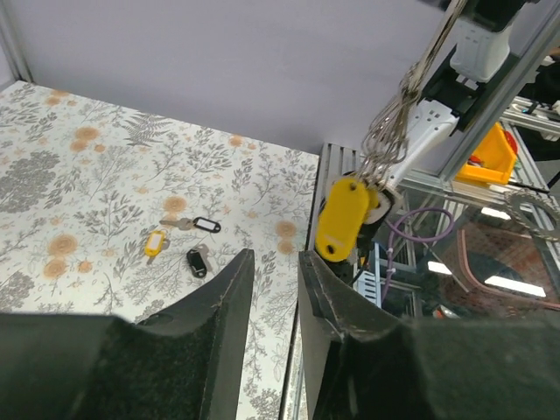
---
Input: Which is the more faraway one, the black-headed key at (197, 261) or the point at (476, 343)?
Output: The black-headed key at (197, 261)
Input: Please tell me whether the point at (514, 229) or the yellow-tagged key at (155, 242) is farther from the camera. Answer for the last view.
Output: The point at (514, 229)
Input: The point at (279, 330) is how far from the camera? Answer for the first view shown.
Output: ~48.7 centimeters
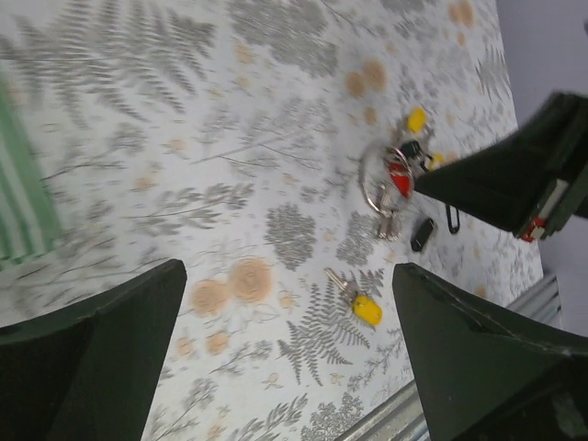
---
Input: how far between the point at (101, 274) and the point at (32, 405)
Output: ~19.9 centimeters
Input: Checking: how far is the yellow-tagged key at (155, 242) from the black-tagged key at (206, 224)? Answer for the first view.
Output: ~9.0 centimeters
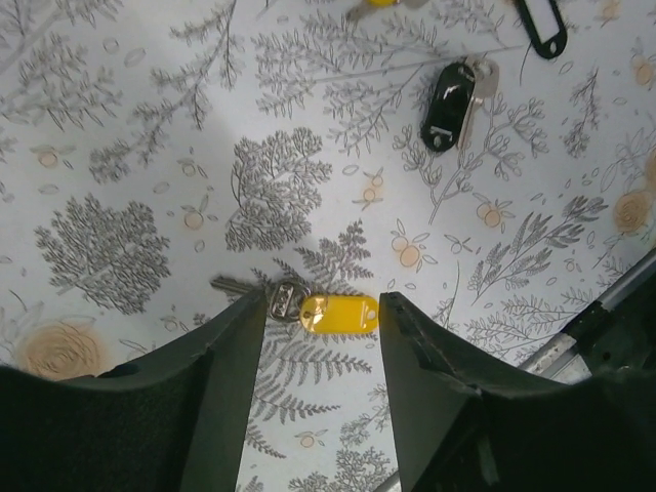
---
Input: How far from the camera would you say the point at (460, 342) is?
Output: ~9.5 centimeters
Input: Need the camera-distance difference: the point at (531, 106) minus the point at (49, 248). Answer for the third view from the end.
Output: ~65.9 centimeters
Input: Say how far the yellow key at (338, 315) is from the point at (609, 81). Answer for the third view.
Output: ~22.4 centimeters
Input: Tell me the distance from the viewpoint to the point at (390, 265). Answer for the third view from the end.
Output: ~59.8 centimeters
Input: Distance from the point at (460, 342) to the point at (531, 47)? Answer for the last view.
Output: ~21.8 centimeters
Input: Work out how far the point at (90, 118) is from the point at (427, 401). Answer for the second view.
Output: ~26.2 centimeters
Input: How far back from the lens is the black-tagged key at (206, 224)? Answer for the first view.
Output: ~58.4 centimeters
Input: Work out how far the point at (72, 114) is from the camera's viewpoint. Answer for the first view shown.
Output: ~71.8 centimeters
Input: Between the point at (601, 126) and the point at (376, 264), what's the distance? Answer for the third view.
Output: ~17.1 centimeters
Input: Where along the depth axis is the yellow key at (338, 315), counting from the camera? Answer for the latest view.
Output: ~22.2 centimeters
